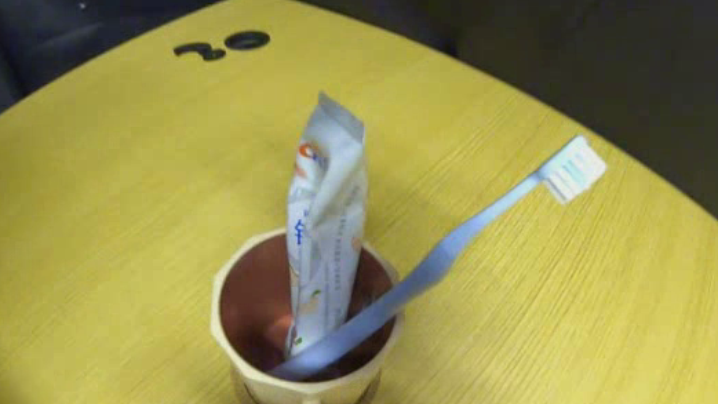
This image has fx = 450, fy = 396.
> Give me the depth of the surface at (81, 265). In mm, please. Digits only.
288
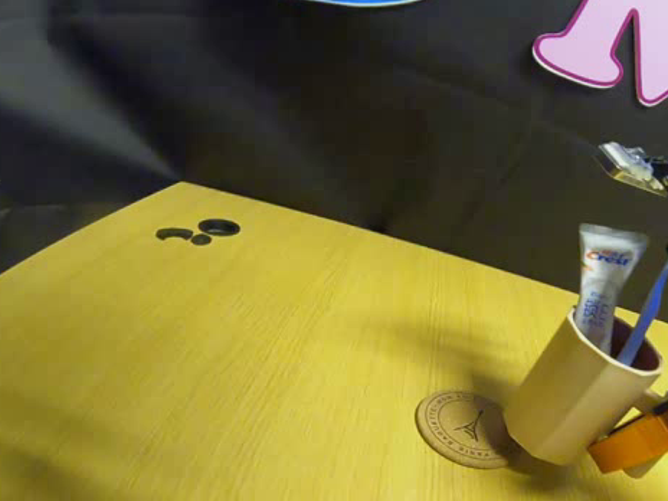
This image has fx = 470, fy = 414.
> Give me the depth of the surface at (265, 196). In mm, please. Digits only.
687
